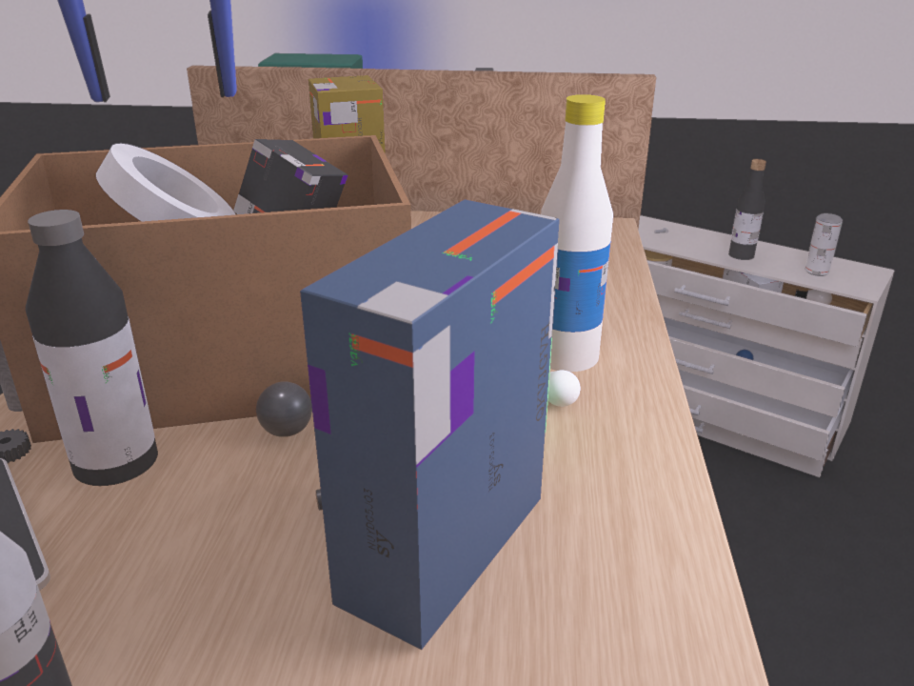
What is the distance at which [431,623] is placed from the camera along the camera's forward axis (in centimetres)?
45.4

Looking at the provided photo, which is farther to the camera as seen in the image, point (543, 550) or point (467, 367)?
point (543, 550)

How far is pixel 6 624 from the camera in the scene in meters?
0.349

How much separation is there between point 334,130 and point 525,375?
445 millimetres

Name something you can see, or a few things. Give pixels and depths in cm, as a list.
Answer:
- box (288, 179): 62.6 cm

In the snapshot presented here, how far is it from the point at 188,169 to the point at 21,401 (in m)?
0.257

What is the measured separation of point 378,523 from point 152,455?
0.833 ft

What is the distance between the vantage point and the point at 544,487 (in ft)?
1.890

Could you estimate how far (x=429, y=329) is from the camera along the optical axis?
365 millimetres

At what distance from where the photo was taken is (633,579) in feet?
1.636

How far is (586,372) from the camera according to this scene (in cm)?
71.5

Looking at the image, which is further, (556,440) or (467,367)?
(556,440)

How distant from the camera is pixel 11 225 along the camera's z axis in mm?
611

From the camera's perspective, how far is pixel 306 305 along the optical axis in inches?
15.00

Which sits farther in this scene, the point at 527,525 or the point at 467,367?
the point at 527,525

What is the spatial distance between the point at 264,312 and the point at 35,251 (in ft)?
0.524

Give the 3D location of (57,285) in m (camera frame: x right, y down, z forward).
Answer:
(-0.253, -0.036, 0.510)

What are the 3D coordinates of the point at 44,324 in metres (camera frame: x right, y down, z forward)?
(-0.264, -0.012, 0.514)
